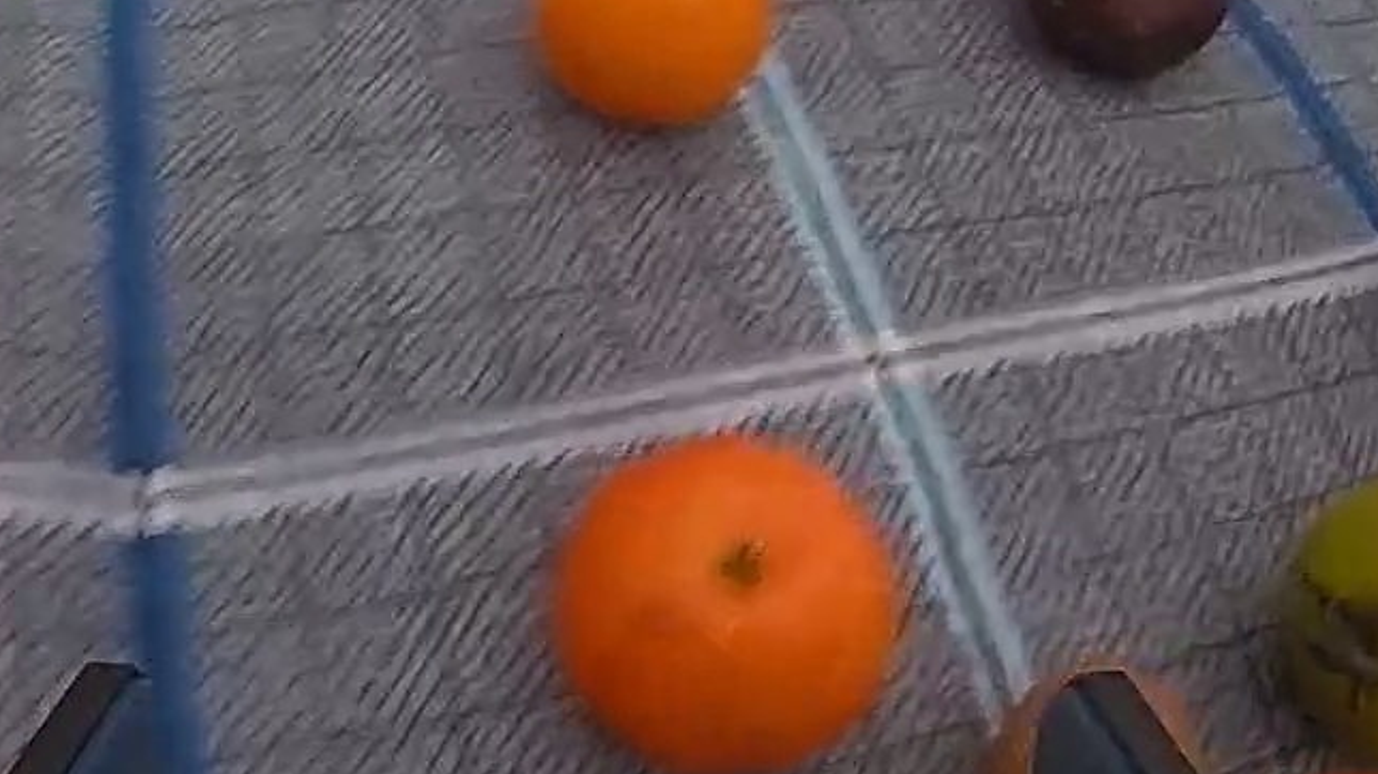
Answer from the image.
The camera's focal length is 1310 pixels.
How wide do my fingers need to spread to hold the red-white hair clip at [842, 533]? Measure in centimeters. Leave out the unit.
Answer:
No red-white hair clip in view
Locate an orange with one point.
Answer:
[728, 604]
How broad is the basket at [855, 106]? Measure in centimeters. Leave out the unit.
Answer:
No basket in this image
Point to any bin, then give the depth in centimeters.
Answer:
No bin in this image
